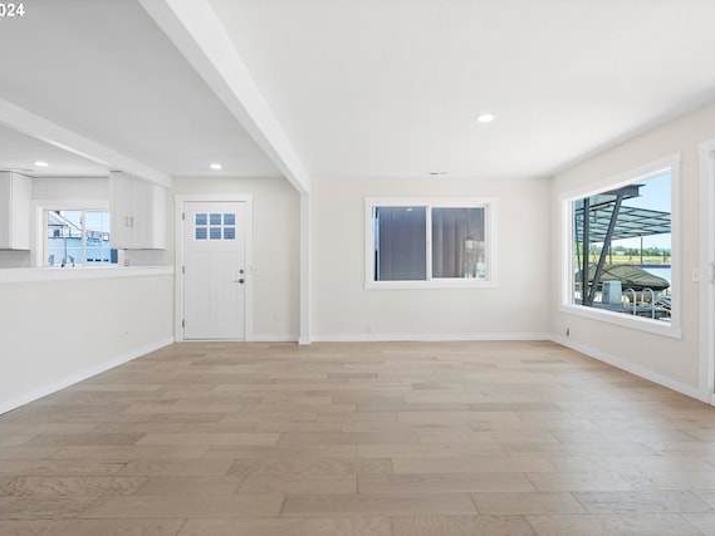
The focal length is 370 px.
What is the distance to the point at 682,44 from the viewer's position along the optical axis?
2.25 m

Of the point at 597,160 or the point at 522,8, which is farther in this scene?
the point at 597,160

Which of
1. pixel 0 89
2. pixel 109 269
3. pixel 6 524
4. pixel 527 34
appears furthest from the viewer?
pixel 109 269

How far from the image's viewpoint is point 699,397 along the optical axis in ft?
10.3

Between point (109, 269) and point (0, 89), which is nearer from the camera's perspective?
point (0, 89)

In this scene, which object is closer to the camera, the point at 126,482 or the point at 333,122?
the point at 126,482

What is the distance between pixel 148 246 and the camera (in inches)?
220

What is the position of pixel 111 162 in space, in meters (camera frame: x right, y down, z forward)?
(-3.02, -1.30, 4.67)

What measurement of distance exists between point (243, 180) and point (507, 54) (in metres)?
4.44

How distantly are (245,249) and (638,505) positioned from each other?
5.33 meters

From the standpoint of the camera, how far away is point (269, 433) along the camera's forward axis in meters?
2.62

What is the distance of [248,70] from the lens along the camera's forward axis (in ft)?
8.68

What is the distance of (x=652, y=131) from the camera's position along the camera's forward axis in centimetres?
367

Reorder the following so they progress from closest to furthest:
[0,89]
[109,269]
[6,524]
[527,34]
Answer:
[6,524] → [527,34] → [0,89] → [109,269]

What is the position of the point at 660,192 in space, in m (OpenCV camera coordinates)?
(3.22, -0.80, 3.83)

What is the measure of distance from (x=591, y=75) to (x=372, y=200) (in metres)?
3.43

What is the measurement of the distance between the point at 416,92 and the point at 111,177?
4.73 metres

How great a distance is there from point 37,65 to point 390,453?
11.8ft

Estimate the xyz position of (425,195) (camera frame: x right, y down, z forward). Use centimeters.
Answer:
(107, -114, 576)

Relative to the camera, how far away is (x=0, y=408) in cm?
306

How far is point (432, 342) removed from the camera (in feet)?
18.3

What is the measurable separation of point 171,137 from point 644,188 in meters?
5.33

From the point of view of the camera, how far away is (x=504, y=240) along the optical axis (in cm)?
573
